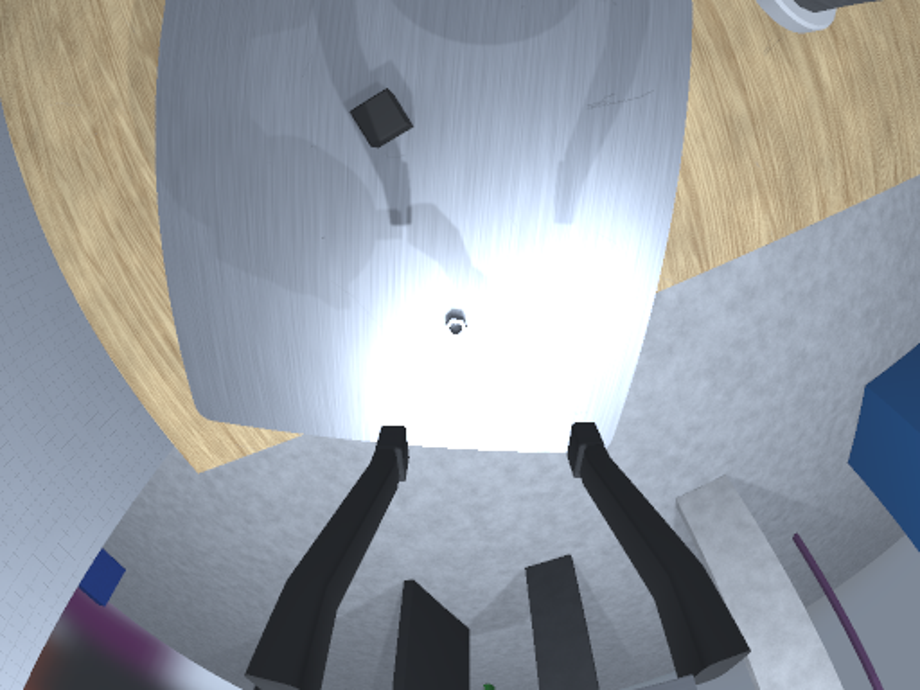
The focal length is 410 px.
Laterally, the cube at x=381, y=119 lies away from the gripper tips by 2 in left.
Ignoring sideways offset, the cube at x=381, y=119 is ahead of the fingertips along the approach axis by 3 in.
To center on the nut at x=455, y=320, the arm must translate left.
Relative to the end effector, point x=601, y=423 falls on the right.
